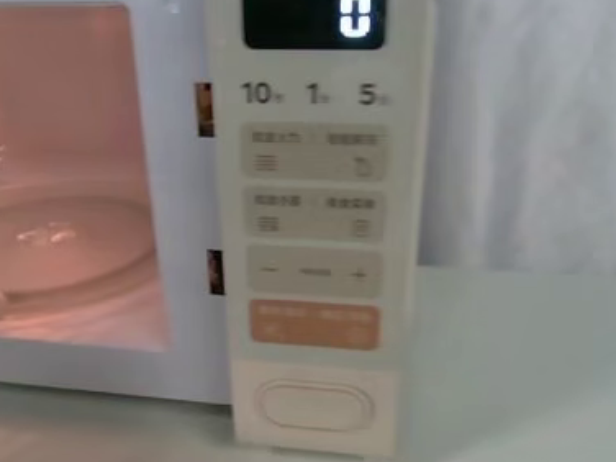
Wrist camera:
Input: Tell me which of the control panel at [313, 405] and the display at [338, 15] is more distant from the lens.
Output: the control panel
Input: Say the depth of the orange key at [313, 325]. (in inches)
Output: around 11.4 in
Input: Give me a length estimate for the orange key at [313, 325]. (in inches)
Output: around 2.3 in
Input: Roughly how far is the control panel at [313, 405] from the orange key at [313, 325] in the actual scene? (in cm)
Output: around 4.5 cm
